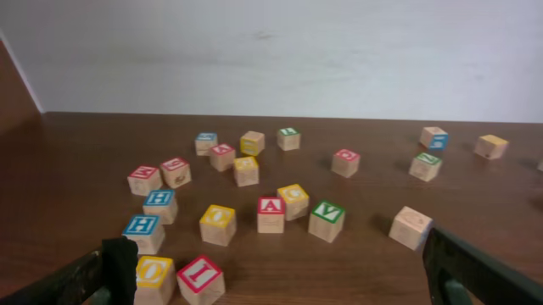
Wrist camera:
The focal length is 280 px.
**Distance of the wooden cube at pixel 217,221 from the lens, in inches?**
about 11.8 in

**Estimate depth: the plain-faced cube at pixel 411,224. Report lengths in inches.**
about 11.8 in

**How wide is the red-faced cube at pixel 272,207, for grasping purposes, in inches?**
about 1.2 in

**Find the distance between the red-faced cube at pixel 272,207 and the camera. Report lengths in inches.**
about 12.6 in

